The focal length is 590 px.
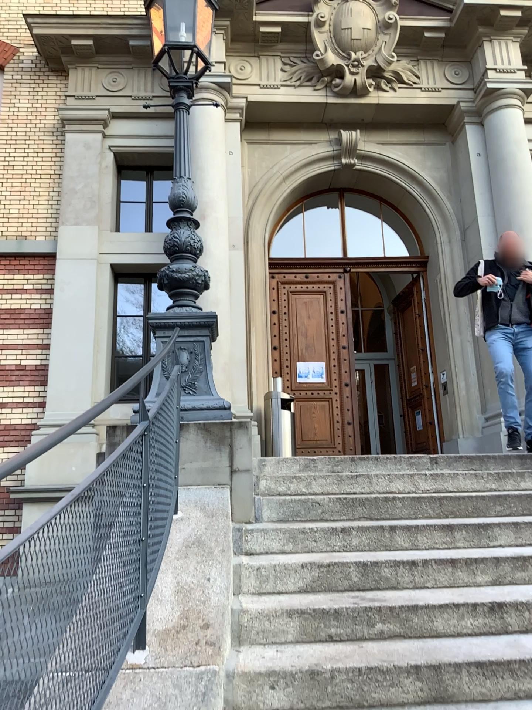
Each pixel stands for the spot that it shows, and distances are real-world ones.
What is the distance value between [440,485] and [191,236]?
7.80 ft

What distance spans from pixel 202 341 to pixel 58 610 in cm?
258

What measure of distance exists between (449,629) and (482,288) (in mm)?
3084

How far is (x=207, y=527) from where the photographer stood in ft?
9.80

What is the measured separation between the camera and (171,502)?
2482 millimetres

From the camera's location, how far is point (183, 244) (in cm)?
414

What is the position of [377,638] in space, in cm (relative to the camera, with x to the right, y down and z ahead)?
(43, 113, 228)

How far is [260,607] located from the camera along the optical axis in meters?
2.47

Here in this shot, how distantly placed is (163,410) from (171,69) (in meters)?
3.30

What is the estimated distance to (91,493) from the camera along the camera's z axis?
170 centimetres

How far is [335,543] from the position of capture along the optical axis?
119 inches

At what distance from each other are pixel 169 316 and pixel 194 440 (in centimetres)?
90

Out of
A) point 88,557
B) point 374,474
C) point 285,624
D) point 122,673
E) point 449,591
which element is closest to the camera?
point 88,557

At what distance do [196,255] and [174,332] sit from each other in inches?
25.5

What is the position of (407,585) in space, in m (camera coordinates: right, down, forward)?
(0.65, 1.08, 2.68)

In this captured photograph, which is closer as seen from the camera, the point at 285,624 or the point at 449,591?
the point at 285,624

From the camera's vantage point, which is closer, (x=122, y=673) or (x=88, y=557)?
(x=88, y=557)

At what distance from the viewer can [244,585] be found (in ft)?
8.69

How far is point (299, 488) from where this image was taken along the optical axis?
3617 millimetres

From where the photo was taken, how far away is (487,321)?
4.75m

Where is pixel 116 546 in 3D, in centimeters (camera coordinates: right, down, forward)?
(-47, 63, 186)

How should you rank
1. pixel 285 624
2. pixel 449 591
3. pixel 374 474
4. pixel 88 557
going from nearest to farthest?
1. pixel 88 557
2. pixel 285 624
3. pixel 449 591
4. pixel 374 474
